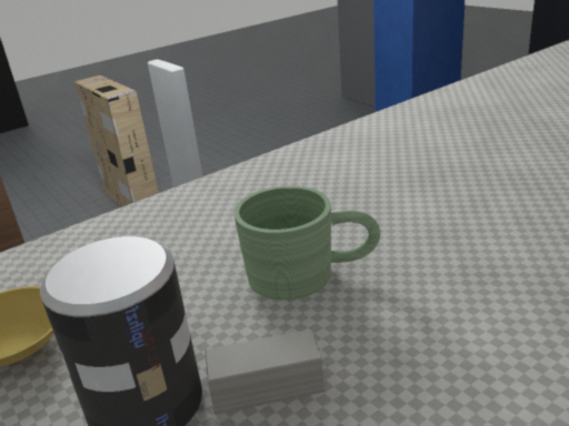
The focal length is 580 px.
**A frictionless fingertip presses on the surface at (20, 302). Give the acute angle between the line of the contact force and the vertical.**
48 deg

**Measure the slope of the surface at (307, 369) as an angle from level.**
90 deg

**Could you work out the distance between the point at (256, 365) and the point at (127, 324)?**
0.094 metres

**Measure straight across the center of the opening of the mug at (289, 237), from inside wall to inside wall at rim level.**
0.069 metres

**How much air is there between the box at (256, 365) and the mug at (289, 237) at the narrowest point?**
0.071 metres

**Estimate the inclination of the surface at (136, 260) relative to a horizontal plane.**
0 deg

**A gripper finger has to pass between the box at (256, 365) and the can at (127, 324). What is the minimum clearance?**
0.006 metres

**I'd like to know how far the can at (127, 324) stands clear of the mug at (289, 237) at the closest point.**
0.091 metres

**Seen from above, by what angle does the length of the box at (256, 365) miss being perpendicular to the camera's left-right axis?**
83 deg

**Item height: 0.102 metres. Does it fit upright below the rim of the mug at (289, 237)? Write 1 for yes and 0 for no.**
0

